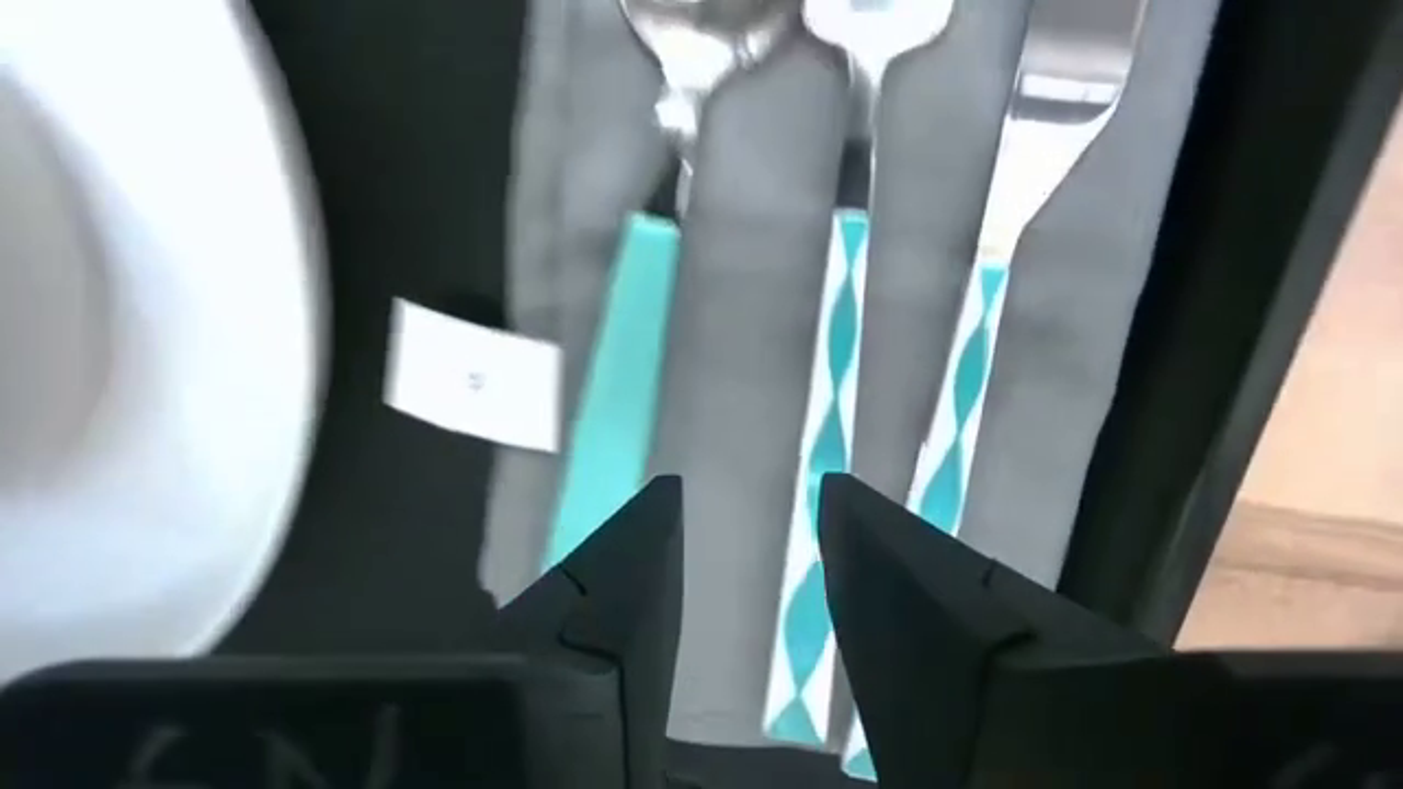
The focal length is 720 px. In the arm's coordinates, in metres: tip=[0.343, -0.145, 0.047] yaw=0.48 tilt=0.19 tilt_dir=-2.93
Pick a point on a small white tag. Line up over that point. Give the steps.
Small white tag: at (474, 378)
Spot straight below the gripper: (789, 394)
Error right in the picture: about -0.067 m
Error up in the picture: about 0.006 m
Picture right, in the arm's axes = (cos(yaw), sin(yaw)) = (cos(0.48), sin(0.48)) = (0.887, 0.462)
Picture up, in the arm's axes = (-sin(yaw), cos(yaw)) = (-0.462, 0.887)
Move = error right * picture right + error up * picture up = -0.067 * (0.887, 0.462) + 0.006 * (-0.462, 0.887) = (-0.062, -0.026) m
Goal = tip + move = (0.343, -0.145) + (-0.062, -0.026) = (0.281, -0.171) m
Length of the move = sqrt((-0.062)^2 + (-0.026)^2) = 0.067 m
Already lined up (within 0.02 m)? 0.067 >= 0.02, so no
